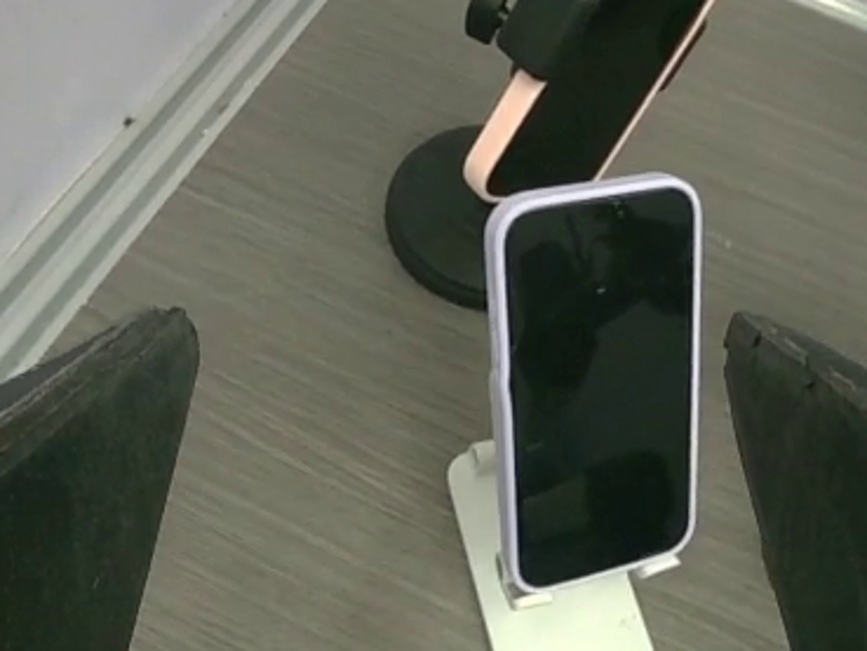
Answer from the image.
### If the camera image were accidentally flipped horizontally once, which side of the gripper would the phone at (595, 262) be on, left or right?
Left.

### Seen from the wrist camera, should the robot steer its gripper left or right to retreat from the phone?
Left.

